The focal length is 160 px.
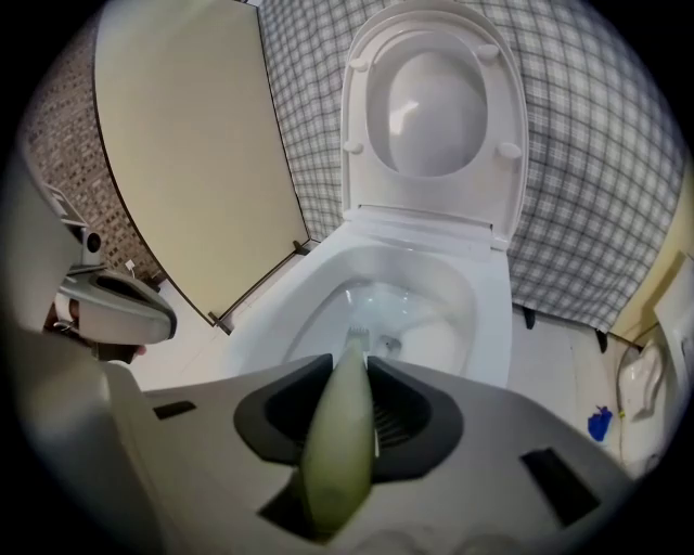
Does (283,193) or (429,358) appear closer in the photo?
(429,358)

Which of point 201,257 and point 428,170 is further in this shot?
point 201,257

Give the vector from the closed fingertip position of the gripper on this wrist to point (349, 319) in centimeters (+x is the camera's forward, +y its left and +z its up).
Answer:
(29.4, -1.2, -5.8)

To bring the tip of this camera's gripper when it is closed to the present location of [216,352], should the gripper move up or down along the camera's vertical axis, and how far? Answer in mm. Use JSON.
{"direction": "down", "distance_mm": 318}

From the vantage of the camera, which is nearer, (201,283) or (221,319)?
(201,283)

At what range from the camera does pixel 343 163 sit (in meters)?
0.340

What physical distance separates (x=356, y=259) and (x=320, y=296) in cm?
10.9

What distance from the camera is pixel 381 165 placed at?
0.973 feet

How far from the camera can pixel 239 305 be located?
0.839 meters

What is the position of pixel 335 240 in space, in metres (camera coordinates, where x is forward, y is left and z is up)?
(0.360, 0.027, 0.078)

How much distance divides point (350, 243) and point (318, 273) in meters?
0.102

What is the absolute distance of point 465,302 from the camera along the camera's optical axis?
8.60 inches

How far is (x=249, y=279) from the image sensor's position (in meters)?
0.913

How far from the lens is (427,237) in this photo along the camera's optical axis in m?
0.293

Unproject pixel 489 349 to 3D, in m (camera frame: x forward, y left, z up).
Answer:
(0.141, -0.160, -0.084)

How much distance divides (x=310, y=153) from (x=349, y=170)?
0.583m

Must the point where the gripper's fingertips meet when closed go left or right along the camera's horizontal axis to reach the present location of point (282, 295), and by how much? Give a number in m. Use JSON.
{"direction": "left", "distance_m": 0.098}

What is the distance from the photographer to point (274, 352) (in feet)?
0.742

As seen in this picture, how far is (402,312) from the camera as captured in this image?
1.285ft

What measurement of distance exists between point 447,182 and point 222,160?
38.00 inches

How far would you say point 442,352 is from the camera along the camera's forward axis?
277 millimetres

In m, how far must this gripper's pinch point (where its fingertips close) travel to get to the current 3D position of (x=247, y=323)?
0.177

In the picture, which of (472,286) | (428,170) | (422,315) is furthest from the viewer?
(422,315)

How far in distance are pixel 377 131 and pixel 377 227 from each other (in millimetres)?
214

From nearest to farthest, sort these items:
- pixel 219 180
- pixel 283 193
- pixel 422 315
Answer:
pixel 422 315
pixel 219 180
pixel 283 193

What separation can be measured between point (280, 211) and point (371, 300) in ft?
2.896

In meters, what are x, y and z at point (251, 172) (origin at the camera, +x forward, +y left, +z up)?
(0.741, 0.534, 0.565)
